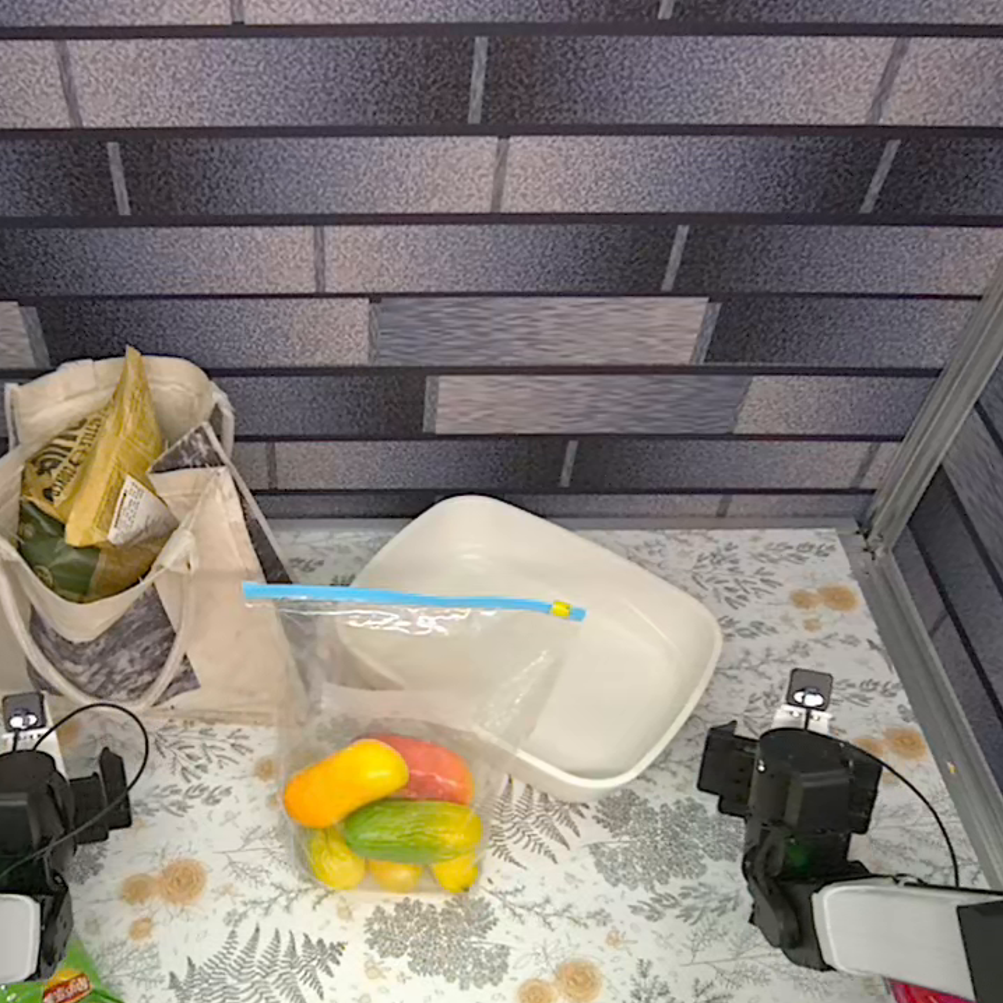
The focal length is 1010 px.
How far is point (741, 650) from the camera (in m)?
1.122
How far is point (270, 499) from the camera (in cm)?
125.6
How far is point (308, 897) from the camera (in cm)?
93.9
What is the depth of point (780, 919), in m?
0.708
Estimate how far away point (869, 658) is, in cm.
111.7
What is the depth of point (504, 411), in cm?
115.7
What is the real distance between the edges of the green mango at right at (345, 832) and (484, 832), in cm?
11.9
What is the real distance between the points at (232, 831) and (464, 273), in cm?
60.4
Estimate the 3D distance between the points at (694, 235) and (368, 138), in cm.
33.6
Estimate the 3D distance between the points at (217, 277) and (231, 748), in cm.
47.8
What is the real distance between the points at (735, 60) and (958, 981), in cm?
75.1
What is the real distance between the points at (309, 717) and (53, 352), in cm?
47.9
